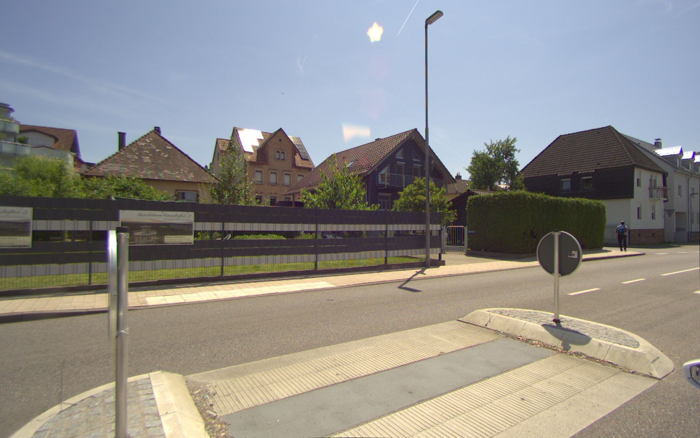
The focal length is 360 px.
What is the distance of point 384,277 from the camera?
30.1 ft

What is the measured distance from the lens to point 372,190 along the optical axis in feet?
92.9

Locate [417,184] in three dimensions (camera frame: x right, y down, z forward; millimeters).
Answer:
(3914, -2112, 21547)

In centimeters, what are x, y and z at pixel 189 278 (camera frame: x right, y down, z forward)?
(-363, 122, 798)

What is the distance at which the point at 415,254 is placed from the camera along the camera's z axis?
13.3m

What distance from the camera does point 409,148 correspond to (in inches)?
1210

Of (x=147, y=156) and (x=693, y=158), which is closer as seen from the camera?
(x=147, y=156)

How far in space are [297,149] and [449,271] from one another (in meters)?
42.1

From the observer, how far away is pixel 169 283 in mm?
7708

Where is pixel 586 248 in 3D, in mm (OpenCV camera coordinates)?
(12172, 1358, 18695)

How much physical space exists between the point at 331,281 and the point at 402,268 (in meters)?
3.09

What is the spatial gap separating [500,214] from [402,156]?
1531cm

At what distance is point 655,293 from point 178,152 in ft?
102

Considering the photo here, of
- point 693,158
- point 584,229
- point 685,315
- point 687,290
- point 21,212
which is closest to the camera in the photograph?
point 685,315

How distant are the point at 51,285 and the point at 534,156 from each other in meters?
43.2

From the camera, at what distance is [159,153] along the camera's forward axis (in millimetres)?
28685

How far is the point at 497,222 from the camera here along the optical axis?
637 inches

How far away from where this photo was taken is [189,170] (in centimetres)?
2897

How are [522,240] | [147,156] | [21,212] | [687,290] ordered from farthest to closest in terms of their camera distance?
[147,156], [522,240], [687,290], [21,212]

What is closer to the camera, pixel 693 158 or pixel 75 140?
pixel 693 158

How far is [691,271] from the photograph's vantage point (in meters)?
11.5

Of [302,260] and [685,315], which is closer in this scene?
[685,315]

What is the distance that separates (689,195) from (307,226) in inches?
2109
